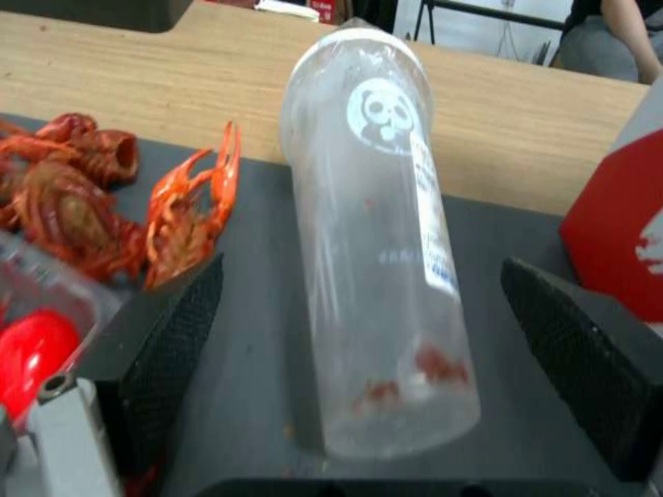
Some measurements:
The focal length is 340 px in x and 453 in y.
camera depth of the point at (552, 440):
15.6 centimeters
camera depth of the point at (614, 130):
34.2 centimeters
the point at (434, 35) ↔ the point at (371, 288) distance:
254.5 centimeters
